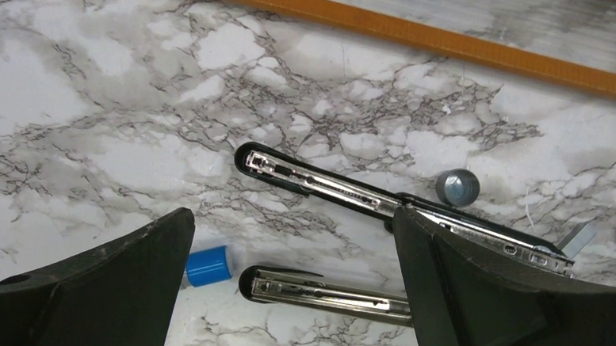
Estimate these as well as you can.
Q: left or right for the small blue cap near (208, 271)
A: left
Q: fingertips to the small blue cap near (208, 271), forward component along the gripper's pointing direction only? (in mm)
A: 30 mm
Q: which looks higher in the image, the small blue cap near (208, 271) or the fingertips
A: the fingertips
